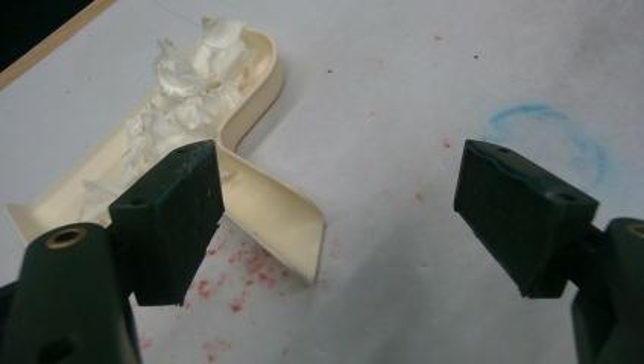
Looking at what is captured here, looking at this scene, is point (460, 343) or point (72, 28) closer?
point (460, 343)

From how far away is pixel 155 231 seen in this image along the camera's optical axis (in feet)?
0.233

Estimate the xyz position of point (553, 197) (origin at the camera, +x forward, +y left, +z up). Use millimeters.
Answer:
(70, -50, -3)

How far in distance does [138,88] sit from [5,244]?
13.0 cm

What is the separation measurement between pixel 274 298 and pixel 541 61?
168 millimetres

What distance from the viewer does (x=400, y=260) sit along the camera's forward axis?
0.134m

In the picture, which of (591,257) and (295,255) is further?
(295,255)

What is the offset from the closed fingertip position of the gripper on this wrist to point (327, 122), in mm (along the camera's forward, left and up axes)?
(71, 2, 28)

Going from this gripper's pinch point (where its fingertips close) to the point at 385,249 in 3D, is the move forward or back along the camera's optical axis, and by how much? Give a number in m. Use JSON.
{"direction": "forward", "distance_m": 0.030}

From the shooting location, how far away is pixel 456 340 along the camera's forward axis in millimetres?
116

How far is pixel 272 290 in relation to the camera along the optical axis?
0.469 ft

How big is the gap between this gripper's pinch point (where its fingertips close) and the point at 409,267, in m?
0.055

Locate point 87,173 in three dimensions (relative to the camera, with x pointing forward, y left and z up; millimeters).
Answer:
(212, 152, 6)

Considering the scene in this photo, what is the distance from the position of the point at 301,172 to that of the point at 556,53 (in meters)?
0.137

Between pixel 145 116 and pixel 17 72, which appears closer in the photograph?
pixel 145 116

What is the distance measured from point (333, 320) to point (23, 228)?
0.651ft

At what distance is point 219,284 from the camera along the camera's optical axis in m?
0.151

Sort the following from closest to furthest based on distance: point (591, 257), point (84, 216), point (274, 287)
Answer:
point (591, 257), point (274, 287), point (84, 216)

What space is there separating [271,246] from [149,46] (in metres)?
0.218

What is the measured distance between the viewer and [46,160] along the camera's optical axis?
0.234m

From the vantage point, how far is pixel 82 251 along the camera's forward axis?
2.55 inches

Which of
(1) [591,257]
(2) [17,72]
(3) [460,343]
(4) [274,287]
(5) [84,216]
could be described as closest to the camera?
(1) [591,257]

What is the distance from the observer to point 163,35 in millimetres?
271

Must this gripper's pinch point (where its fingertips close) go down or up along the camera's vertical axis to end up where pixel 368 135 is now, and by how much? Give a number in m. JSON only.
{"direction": "up", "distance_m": 0.019}

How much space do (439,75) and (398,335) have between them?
0.421ft

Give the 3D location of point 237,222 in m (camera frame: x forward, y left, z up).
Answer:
(0.161, 0.041, -0.019)

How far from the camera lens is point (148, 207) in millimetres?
69
